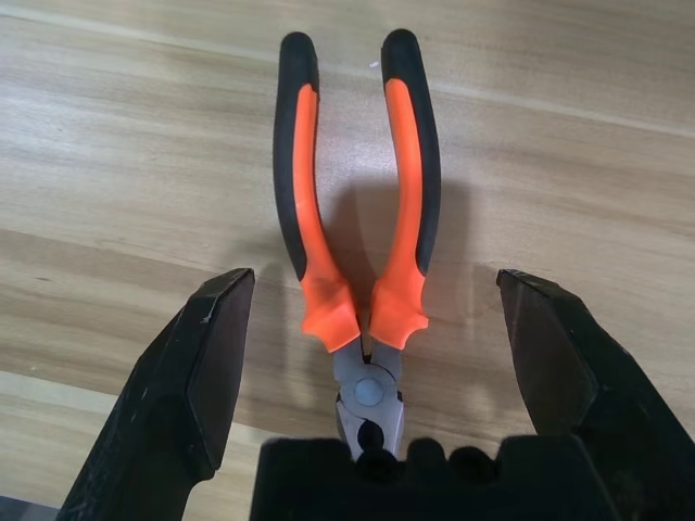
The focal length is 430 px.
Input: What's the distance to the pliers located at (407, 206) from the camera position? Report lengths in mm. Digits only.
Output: 138
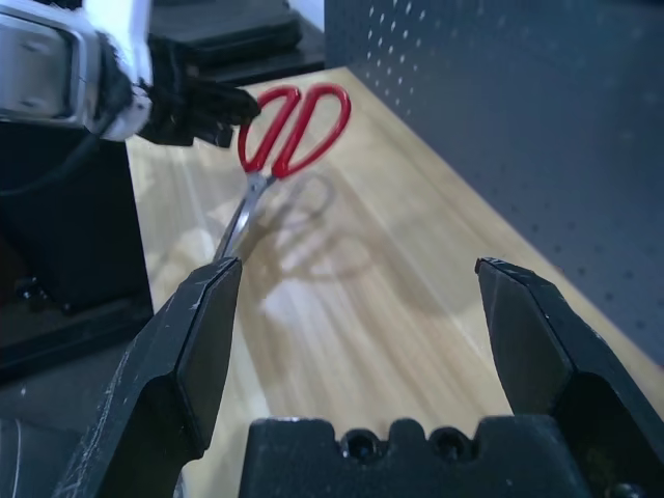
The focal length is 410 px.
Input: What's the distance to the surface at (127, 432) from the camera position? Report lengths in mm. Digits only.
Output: 71
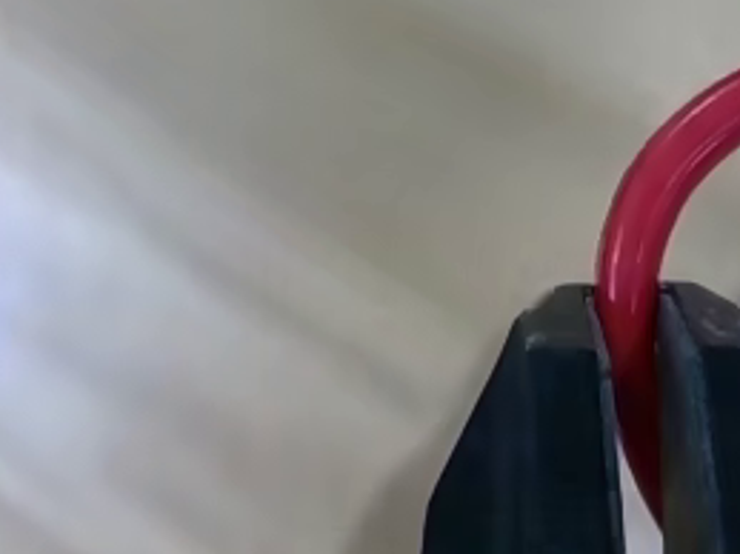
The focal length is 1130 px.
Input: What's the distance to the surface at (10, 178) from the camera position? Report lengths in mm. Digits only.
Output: 218
